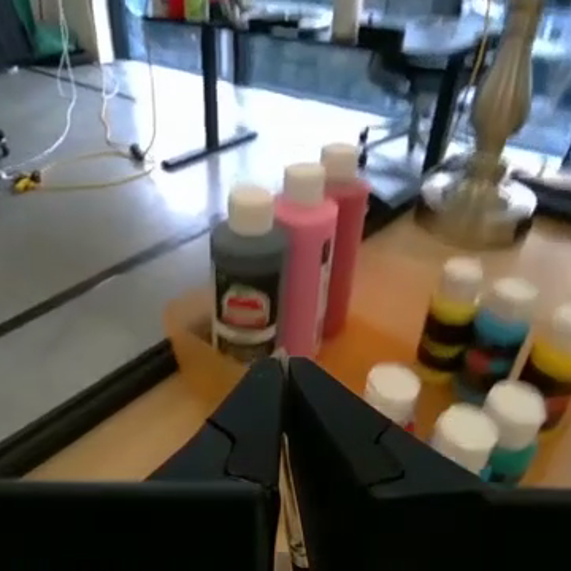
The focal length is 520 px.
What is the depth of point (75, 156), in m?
3.046
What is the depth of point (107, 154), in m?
3.043
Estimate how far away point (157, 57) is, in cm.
447.3
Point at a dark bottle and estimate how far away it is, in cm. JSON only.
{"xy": [246, 240], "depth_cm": 30.6}
